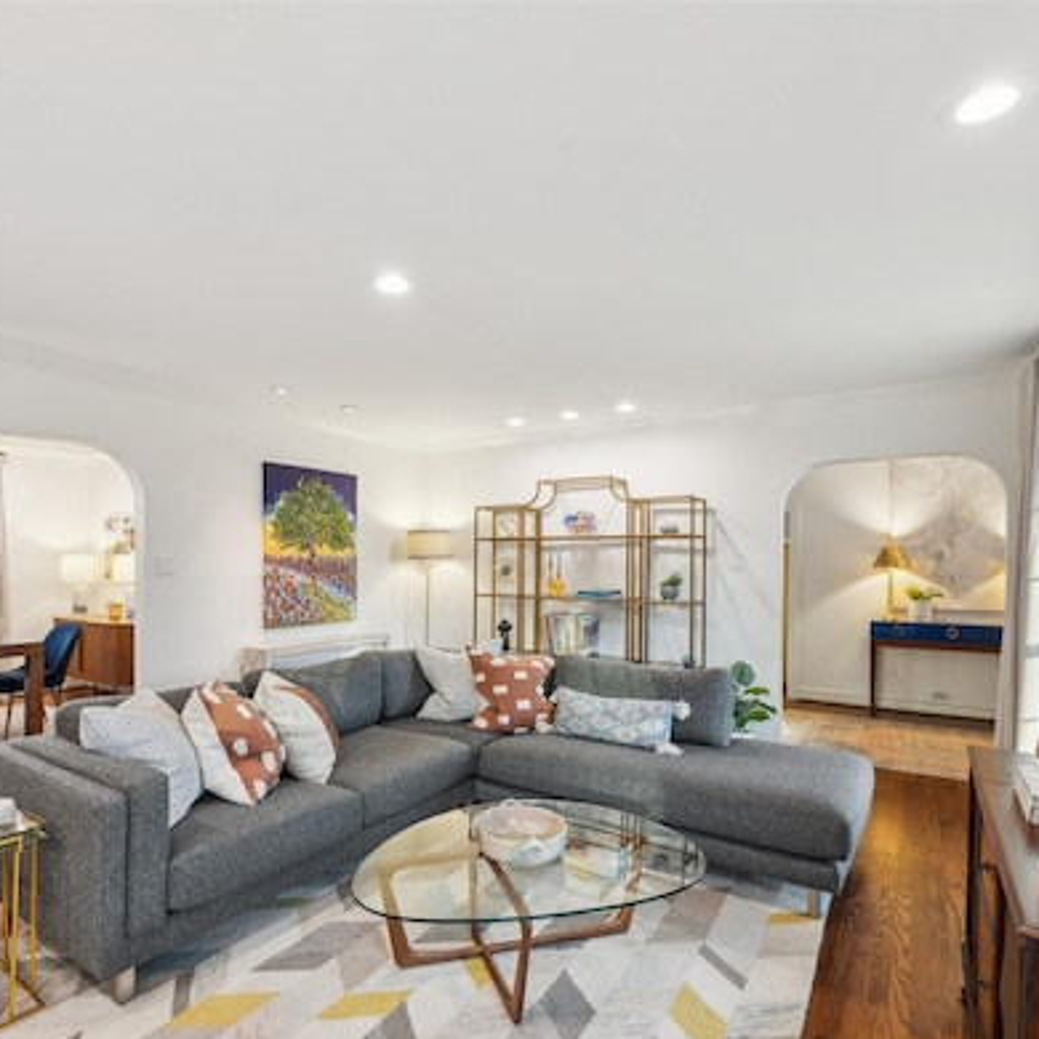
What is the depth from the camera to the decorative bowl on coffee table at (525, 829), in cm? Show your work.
Opposite edges: (472, 831), (568, 831)
Actual span across the view ≈ 32.2 cm
Span in pixels = 568 − 472 = 96 px
Focal length ≈ 700 px
Distance = focal length × actual span / span in pixels = 700 × 32.2 / 96 = 234.8 cm
